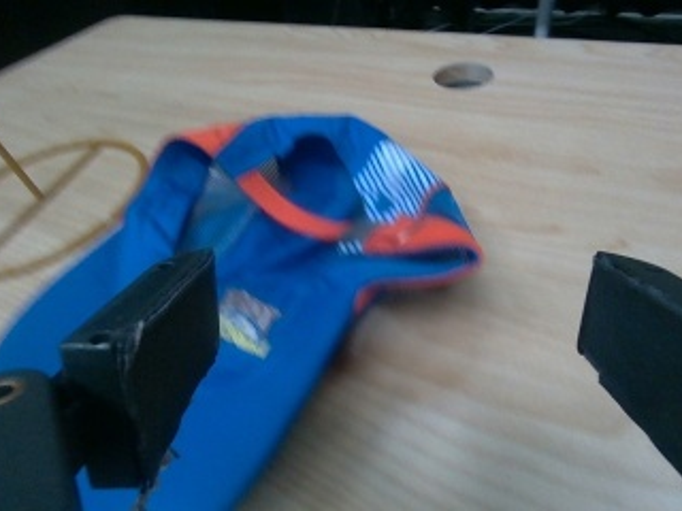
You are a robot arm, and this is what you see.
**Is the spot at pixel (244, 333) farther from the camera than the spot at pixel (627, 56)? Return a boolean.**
false

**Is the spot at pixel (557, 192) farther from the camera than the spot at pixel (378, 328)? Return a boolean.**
true

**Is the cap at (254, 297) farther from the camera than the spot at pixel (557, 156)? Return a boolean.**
false

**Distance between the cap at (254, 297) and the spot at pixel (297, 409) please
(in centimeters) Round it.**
7 centimetres

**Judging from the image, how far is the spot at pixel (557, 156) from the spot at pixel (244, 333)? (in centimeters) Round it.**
22 centimetres

